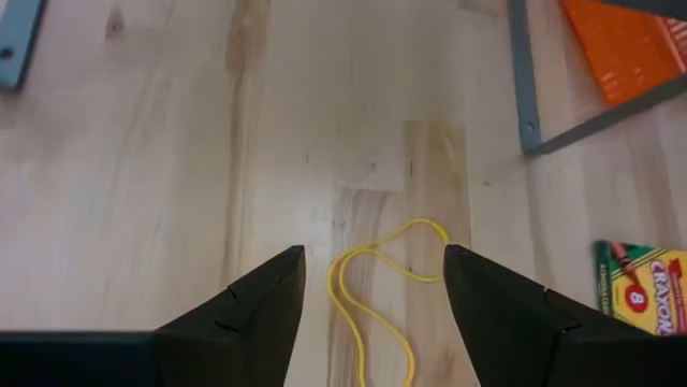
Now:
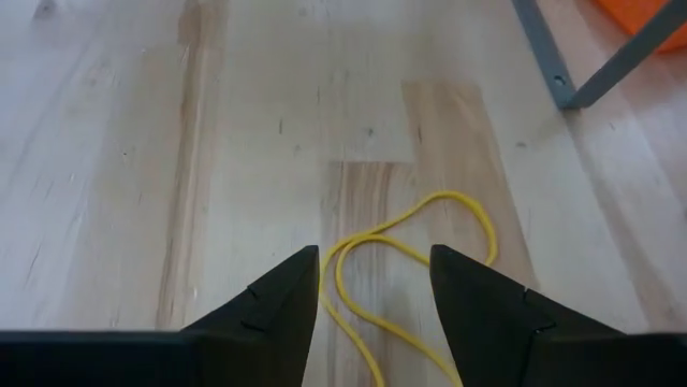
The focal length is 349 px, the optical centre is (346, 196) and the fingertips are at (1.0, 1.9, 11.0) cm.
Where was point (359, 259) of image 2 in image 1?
[355, 266]
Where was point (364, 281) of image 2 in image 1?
[358, 282]
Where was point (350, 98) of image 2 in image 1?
[361, 132]
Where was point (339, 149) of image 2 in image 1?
[348, 177]
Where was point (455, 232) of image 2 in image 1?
[425, 251]
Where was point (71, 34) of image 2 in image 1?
[138, 56]
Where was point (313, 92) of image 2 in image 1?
[333, 125]
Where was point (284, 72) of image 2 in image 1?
[311, 104]
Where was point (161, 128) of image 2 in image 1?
[216, 151]
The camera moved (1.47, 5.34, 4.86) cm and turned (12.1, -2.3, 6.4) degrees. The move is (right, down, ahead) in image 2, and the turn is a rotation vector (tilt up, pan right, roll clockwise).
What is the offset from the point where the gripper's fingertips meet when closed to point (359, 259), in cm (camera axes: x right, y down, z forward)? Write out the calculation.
Match in image 1: (355, 266)
Lens distortion: small
With the camera's turn undone = (355, 266) rotated by (-12.1, 2.3, -6.4) degrees = (383, 345)
Disparity in y = 345 - 259 = 86 px
Pixels from centre = 345 - 196 = 149 px
Depth = (focal length * move down - pixels from centre * move ahead) / disparity = (349 * 5.34 - 149 * 4.86) / 86 = (1863.66 - 724.14) / 86 = 1139.52 / 86 = 13.3 cm
Right of the camera = (x - centre x) * depth / focal length = (359 - 346) * 13.3 / 349 = 0.5 cm
Down from the camera = (y - centre y) * depth / focal length = (259 - 196) * 13.3 / 349 = 2.4 cm
Offset = (right, down, depth) - fingertips = (0.5, 2.4, 13.3) - (1.0, 1.9, 11.0) = (-0.5, 0.5, 2.3) cm
Between the fingers? no
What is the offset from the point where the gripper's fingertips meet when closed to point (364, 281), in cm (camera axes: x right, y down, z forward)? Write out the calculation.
Match in image 1: (358, 282)
Lens distortion: small
With the camera's turn undone = (358, 282) rotated by (-12.1, 2.3, -6.4) degrees = (388, 363)
Disparity in y = 363 - 281 = 82 px
Pixels from centre = 363 - 196 = 167 px
Depth = (focal length * move down - pixels from centre * move ahead) / disparity = (349 * 5.34 - 167 * 4.86) / 82 = (1863.66 - 811.62) / 82 = 1052.04 / 82 = 12.8 cm
Right of the camera = (x - centre x) * depth / focal length = (364 - 346) * 12.8 / 349 = 0.7 cm
Down from the camera = (y - centre y) * depth / focal length = (281 - 196) * 12.8 / 349 = 3.1 cm
Offset = (right, down, depth) - fingertips = (0.7, 3.1, 12.8) - (1.0, 1.9, 11.0) = (-0.3, 1.2, 1.8) cm
Between the fingers? maybe
